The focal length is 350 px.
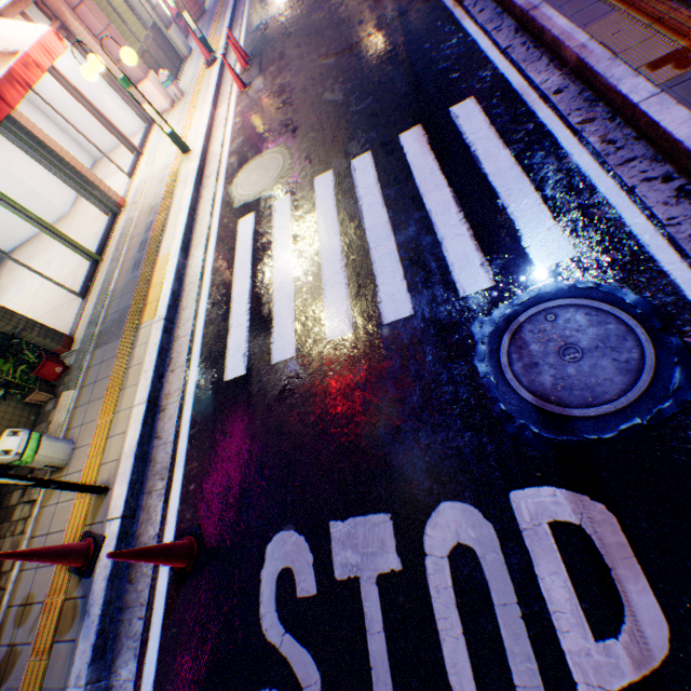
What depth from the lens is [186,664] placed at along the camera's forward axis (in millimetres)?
3004

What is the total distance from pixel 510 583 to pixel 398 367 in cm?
185

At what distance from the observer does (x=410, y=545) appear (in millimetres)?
2674

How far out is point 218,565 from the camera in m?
3.29

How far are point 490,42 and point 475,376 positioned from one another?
17.8 ft

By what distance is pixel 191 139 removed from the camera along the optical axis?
8.46 m

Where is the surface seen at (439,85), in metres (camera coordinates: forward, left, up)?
(5.30, -1.45, 3.98)

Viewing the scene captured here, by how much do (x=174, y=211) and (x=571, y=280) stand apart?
705cm

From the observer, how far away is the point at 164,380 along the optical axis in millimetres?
4906

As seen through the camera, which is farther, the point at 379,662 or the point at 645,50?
the point at 645,50

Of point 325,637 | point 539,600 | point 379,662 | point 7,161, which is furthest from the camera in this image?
point 7,161

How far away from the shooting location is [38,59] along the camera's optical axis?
6.01 m

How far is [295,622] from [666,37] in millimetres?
6589

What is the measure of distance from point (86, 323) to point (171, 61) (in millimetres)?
10591

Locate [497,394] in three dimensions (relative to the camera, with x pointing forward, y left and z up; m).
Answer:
(2.90, -1.27, -0.41)

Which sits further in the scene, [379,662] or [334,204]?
[334,204]

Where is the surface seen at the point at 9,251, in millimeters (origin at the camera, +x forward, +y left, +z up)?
(10930, 10639, 2989)

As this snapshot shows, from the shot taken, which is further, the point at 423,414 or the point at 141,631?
the point at 141,631

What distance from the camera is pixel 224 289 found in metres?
5.33

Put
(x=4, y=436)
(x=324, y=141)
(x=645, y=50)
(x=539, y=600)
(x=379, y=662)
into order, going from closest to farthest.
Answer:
(x=539, y=600) → (x=379, y=662) → (x=645, y=50) → (x=4, y=436) → (x=324, y=141)

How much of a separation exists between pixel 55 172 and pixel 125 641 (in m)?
8.55

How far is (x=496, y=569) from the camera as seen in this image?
238 centimetres

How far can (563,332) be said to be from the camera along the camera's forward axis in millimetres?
2900
